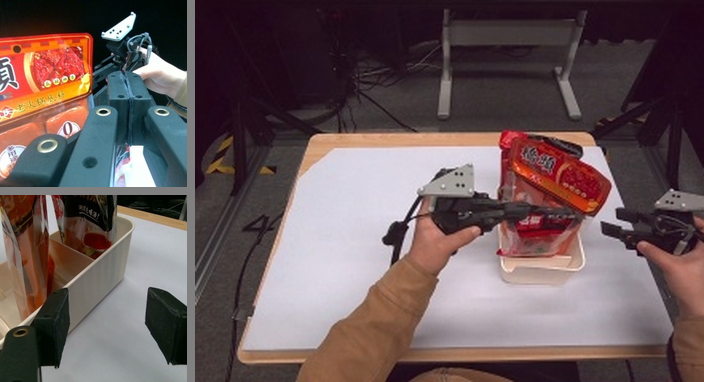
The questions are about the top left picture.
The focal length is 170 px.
Pixel (x=35, y=118) sits 21 cm from the camera.
Seen from the camera, pixel (x=78, y=47) lies further off than pixel (x=138, y=136) by about 14 cm.
Measured from the camera, the large red-orange sauce packet seen at (x=18, y=86) is 19 cm away.
The distance separating pixel (x=173, y=79) and the large red-orange sauce packet seen at (x=18, y=86) is roughly 29 cm.
The Euclidean distance from pixel (x=35, y=118) to pixel (x=13, y=48) measures 8 cm.
Of pixel (x=72, y=129) and pixel (x=13, y=48), the more distant from the viewpoint is pixel (x=72, y=129).
